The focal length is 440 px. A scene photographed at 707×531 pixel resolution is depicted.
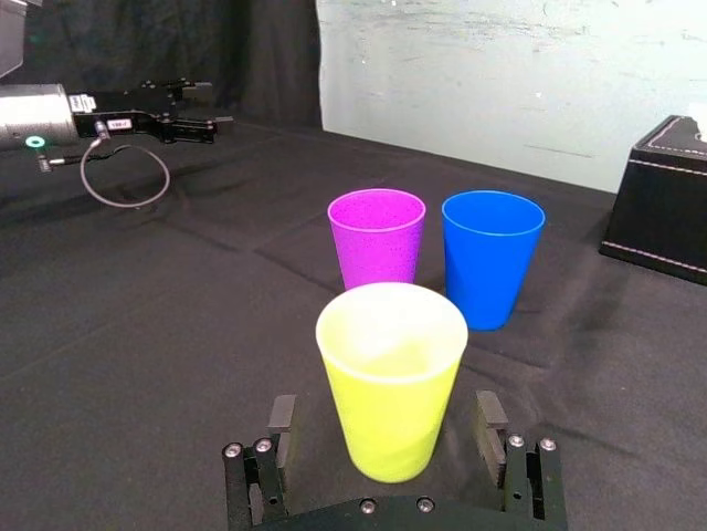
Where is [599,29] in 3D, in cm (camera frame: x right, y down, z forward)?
(35.8, -36.1, 64.0)

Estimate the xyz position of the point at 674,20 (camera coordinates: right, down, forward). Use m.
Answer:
(0.425, -0.339, 0.581)

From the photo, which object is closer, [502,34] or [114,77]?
[502,34]

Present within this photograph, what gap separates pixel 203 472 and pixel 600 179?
0.75 m

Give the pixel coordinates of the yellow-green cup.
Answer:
(392, 377)

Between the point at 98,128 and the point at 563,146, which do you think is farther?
the point at 563,146

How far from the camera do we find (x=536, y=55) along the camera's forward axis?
28.04 inches

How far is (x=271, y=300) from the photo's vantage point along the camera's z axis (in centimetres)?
34.1

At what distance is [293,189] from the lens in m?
0.53

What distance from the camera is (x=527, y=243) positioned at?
0.26 m

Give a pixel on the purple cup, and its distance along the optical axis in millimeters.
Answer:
(378, 235), 259 millimeters

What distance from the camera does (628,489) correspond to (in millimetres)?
204

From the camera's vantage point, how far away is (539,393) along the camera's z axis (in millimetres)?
255

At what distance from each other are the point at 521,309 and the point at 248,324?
202 millimetres

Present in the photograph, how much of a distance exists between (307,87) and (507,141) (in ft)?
1.43

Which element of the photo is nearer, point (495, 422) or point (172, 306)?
point (495, 422)

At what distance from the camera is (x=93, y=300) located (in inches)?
13.76

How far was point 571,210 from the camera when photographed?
1.498 ft

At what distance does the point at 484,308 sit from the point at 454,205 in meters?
0.07
